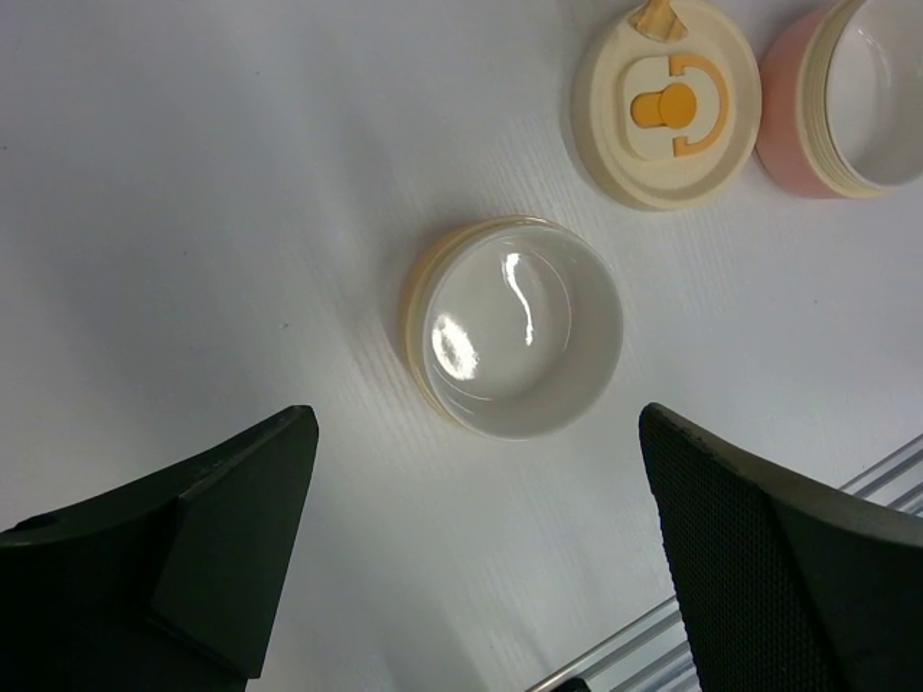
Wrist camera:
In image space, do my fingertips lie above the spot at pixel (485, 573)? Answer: Yes.
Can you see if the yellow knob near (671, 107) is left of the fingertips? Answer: No
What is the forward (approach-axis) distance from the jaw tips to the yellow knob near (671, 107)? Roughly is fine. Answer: Something like 23 centimetres.
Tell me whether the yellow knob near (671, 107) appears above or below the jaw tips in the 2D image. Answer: The yellow knob near (671, 107) appears above the jaw tips in the 2D image.
